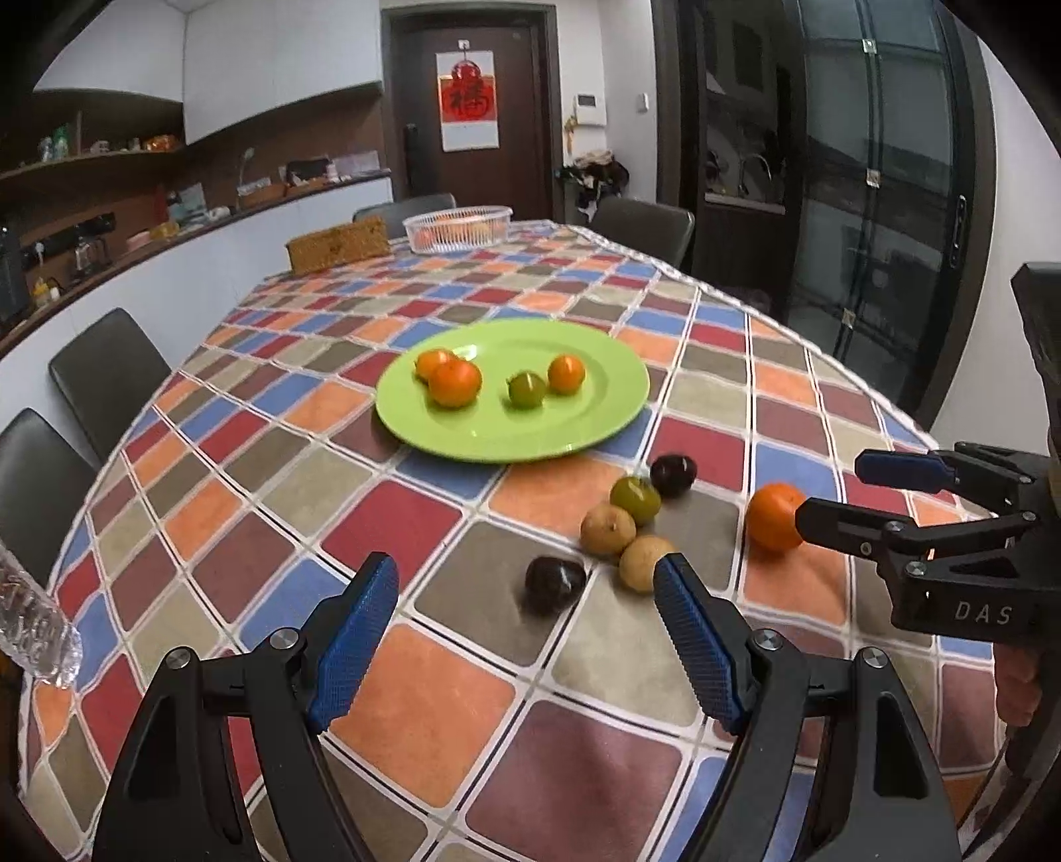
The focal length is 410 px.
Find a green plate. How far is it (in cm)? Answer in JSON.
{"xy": [597, 424], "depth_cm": 26.8}
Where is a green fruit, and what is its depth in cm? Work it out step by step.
Location: (634, 500)
Endpoints: (616, 481), (655, 515)
Span in the image = sqrt((655 - 616)**2 + (515 - 481)**2) = 52 px
Real span ~ 2.8 cm
Distance = focal length * real span / span in the image = 410 * 2.8 / 52 = 22.1 cm
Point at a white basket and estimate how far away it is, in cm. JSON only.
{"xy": [458, 229], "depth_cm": 79.7}
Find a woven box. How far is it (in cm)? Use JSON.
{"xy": [338, 246], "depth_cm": 81.1}
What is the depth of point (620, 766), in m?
0.12
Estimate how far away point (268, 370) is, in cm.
41.3
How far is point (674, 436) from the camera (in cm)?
28.2
